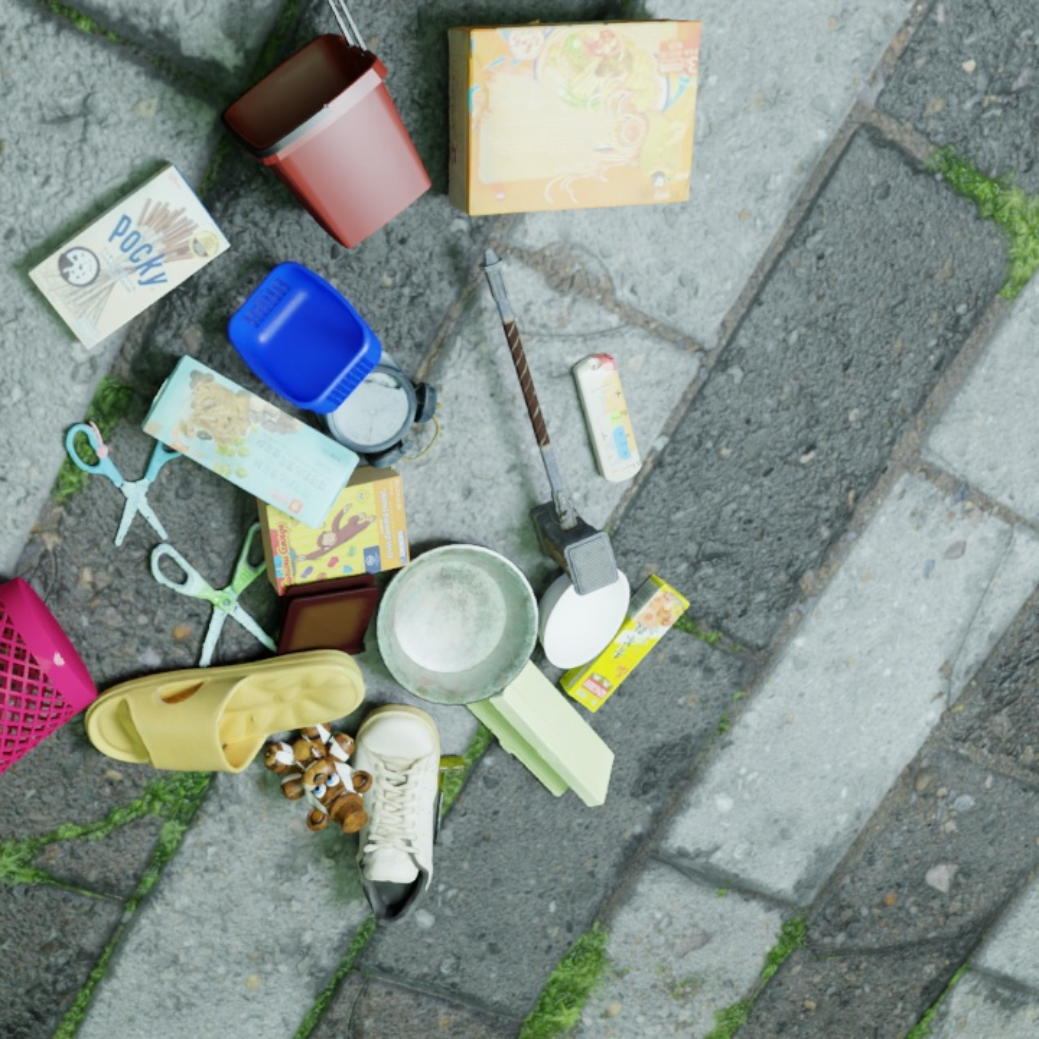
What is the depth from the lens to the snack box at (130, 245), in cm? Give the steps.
Opposite edges: (56, 312), (201, 202)
True span across the view ≈ 15.1 cm
Span in pixels = √((201 - 56)² + (312 - 202)²) = 182 px
Focal length ≈ 1320 px
Distance = focal length · true span / span in pixels = 1320 · 15.1 / 182 = 109.5 cm
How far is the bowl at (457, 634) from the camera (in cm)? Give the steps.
Opposite edges: (376, 624), (538, 624)
True span across the view ≈ 15.5 cm
Span in pixels = 538 - 376 = 162 px
Distance = focal length · true span / span in pixels = 1320 · 15.5 / 162 = 126.3 cm
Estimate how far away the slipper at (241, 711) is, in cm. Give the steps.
Opposite edges: (88, 737), (365, 696)
True span across the view ≈ 26.1 cm
Span in pixels = √((365 - 88)² + (737 - 696)²) = 280 px
Distance = focal length · true span / span in pixels = 1320 · 26.1 / 280 = 123.0 cm
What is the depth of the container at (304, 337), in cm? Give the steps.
Opposite edges: (251, 293), (356, 388)
True span across the view ≈ 11.9 cm
Span in pixels = √((356 - 251)² + (388 - 293)²) = 142 px
Distance = focal length · true span / span in pixels = 1320 · 11.9 / 142 = 110.6 cm
